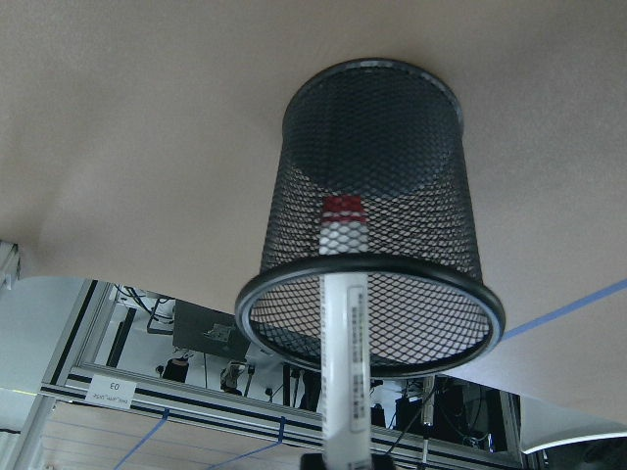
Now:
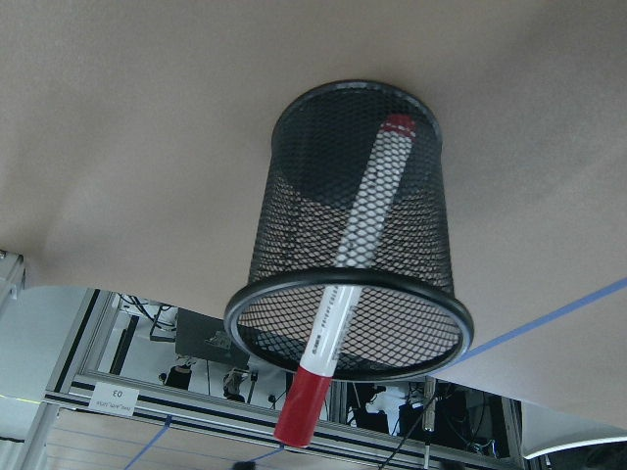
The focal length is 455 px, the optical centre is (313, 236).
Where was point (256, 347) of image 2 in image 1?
moved
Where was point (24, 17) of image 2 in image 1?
out of view
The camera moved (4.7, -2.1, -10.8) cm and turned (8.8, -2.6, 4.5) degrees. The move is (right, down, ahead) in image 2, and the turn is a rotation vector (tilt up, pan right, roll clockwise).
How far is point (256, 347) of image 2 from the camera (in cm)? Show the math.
Match in image 1: it moved, so can't triangulate
Depth by eye ~ 19.9 cm
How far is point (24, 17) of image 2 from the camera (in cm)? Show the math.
Match in image 1: out of view, so can't triangulate
Depth by eye ~ 22.3 cm
